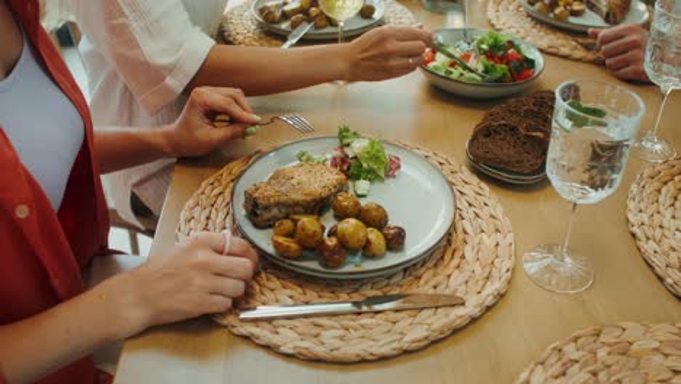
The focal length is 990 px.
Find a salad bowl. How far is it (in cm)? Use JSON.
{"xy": [485, 60], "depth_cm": 141.2}
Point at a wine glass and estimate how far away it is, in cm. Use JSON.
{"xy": [584, 169], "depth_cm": 102.7}
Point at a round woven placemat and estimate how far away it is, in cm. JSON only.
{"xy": [376, 332], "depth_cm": 99.5}
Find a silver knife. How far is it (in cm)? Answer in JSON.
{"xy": [352, 306], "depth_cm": 101.9}
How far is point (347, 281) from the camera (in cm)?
106.5
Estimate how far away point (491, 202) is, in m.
1.167
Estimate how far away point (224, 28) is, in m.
1.596
